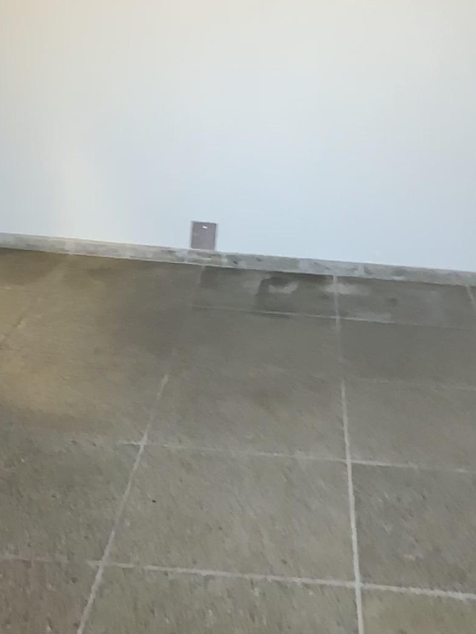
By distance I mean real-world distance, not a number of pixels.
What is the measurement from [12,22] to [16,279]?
1238mm

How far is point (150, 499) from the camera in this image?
2909 millimetres

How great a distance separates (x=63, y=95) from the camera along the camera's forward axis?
15.9 ft

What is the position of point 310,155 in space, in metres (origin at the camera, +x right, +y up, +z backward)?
(0.36, 0.81, -4.87)

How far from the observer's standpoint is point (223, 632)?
2.37 m

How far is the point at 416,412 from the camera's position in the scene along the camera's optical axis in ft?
11.8

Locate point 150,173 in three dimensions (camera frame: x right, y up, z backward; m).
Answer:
(-0.44, 0.72, -4.96)

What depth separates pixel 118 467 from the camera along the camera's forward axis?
3073mm

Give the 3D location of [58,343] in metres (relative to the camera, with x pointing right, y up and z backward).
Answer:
(-0.73, -0.11, -3.97)

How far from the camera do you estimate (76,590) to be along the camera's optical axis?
248 centimetres

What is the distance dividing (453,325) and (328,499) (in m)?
1.69

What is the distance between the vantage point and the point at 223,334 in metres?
4.17

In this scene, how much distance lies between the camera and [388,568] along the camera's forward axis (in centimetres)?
265

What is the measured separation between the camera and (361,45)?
15.3ft
